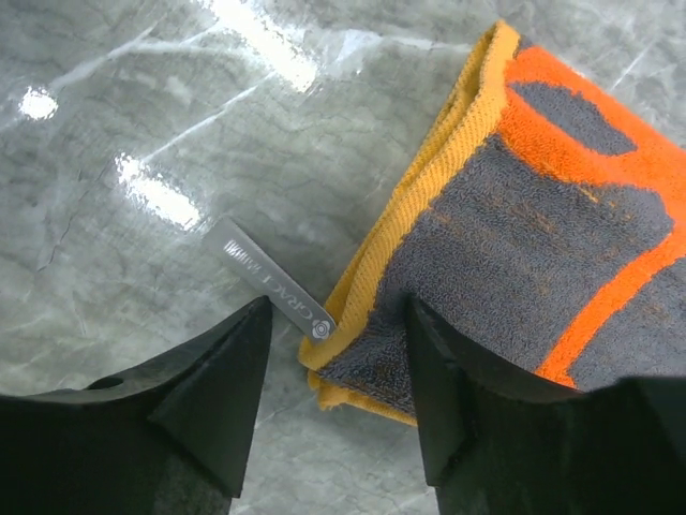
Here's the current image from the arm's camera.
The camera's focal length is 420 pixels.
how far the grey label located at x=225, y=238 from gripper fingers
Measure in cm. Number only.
4.5
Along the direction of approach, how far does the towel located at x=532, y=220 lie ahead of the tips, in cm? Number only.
1.3
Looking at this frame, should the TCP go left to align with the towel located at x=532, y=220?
Nope
